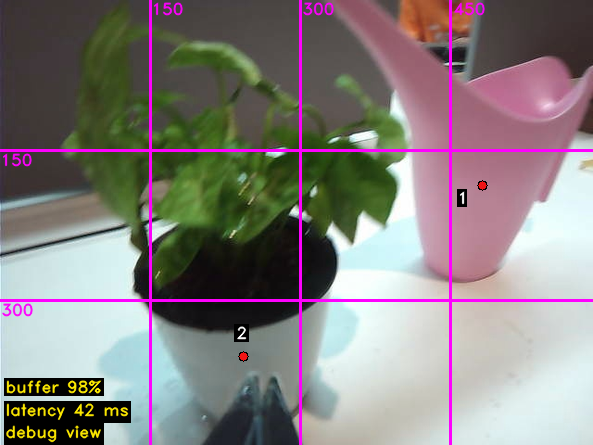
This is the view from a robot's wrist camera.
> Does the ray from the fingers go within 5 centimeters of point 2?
no
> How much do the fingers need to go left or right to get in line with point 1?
16.8 centimeters to the right
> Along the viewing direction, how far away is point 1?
about 38.3 centimeters
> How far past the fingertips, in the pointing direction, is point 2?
about 11.2 centimeters
